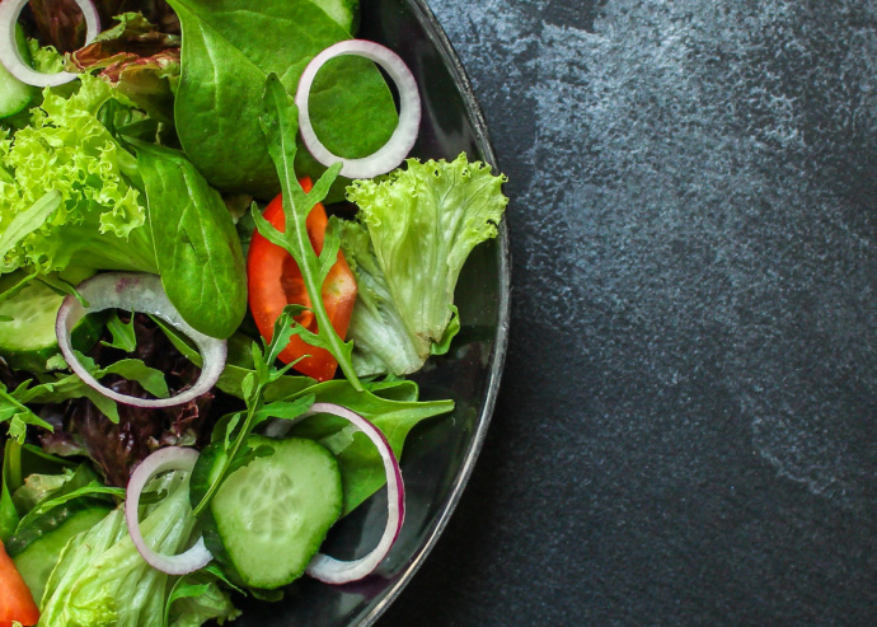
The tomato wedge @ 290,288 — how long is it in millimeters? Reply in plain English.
around 52 mm

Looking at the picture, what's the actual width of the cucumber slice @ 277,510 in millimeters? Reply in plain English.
About 43 mm across.

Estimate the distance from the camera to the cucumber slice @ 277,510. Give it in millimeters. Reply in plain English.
The depth is 332 mm.

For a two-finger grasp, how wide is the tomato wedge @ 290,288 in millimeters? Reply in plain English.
Somewhere near 29 mm.

